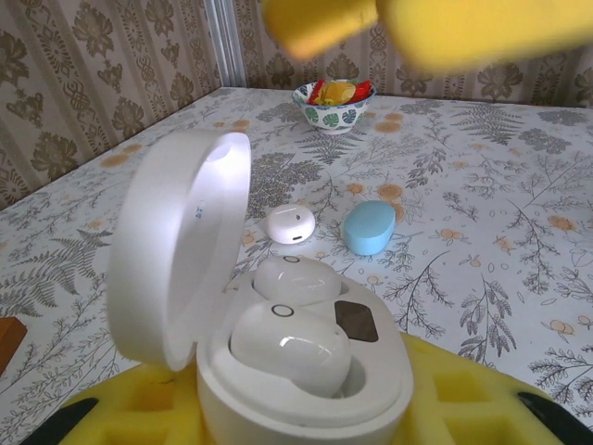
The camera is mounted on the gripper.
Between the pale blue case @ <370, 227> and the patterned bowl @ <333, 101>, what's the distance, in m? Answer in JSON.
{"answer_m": 0.266}

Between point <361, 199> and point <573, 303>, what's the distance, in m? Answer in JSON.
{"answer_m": 0.207}

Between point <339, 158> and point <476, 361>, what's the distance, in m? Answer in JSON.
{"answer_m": 0.307}

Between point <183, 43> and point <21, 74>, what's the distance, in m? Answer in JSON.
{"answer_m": 0.311}

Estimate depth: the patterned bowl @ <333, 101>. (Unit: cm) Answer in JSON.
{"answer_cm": 51.4}

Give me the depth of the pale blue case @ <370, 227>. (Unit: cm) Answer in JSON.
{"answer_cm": 31.6}

